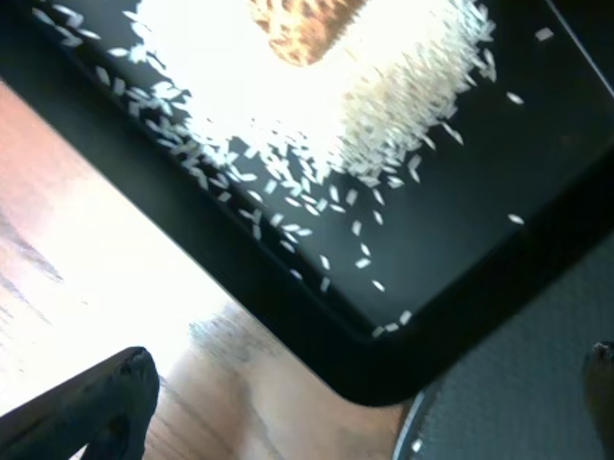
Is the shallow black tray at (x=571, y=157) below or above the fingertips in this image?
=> In the image, the shallow black tray at (x=571, y=157) is above the fingertips.
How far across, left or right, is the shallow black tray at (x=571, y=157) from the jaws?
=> Best guess: 9.4 centimetres to the right.
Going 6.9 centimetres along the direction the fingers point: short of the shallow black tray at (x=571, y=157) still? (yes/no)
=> Yes.
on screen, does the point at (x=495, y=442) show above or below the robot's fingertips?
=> The point at (x=495, y=442) appears below the robot's fingertips in the photo.
